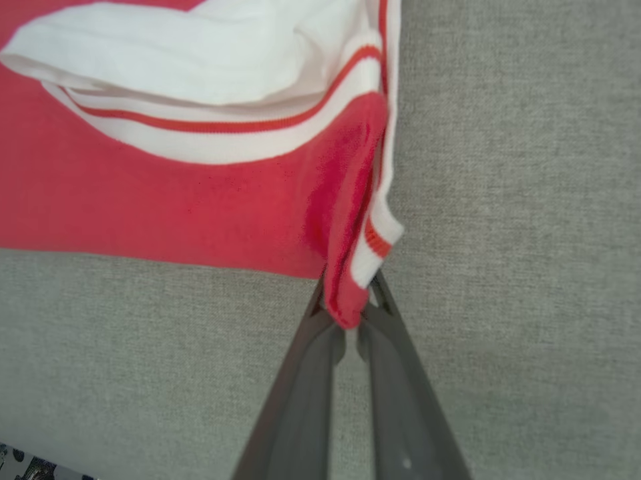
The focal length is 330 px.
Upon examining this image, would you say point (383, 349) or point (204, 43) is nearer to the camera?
point (383, 349)

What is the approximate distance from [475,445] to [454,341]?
39 millimetres

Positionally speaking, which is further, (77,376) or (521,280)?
(77,376)

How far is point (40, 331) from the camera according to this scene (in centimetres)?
16.3

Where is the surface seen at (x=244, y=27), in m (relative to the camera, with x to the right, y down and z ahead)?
(-0.027, -0.075, 0.116)

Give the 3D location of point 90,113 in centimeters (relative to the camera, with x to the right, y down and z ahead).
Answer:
(-9.4, -5.2, 13.7)

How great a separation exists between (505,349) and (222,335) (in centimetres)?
10.8

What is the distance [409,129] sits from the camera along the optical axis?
0.119 meters

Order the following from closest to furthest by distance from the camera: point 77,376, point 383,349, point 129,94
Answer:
point 383,349, point 129,94, point 77,376

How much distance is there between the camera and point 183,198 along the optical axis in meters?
0.130

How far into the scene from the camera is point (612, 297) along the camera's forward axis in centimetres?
10.4

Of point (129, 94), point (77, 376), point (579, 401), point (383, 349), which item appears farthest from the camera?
point (77, 376)

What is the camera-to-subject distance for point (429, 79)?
0.118 meters

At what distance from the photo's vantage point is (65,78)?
136mm

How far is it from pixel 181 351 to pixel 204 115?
9.7 centimetres

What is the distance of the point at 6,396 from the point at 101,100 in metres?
0.165

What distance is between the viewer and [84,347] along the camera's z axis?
15.6 centimetres

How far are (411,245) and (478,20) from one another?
0.280ft

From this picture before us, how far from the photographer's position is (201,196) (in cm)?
12.8

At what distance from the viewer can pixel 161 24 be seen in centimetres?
12.4

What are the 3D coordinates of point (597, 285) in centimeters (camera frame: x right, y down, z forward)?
(9.3, 1.5, 10.5)

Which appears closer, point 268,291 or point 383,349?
point 383,349

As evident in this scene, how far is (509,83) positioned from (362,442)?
0.143 m
